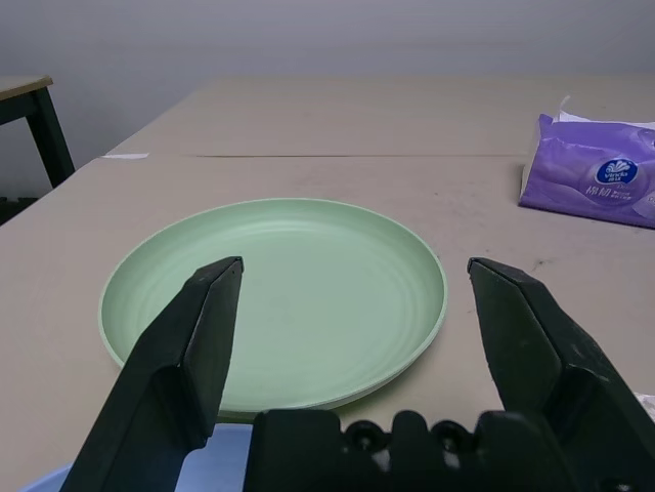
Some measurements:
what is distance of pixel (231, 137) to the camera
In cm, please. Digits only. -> 53.9
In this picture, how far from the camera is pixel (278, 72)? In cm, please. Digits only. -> 115.1
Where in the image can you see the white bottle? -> not in the image
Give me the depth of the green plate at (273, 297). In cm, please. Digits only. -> 24.0
